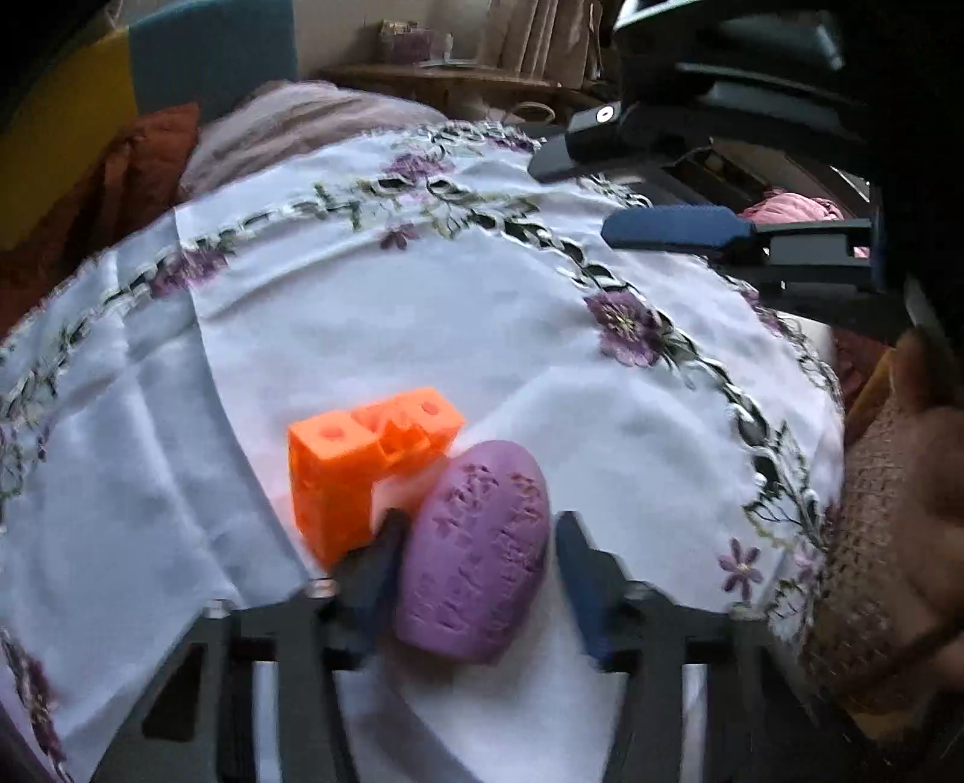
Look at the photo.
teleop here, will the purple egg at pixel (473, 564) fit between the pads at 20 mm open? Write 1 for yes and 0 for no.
0
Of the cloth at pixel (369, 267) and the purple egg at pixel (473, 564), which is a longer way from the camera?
The cloth
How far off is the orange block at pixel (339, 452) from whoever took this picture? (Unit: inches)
3.6 in
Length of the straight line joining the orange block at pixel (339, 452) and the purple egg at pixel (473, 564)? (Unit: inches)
1.8 in
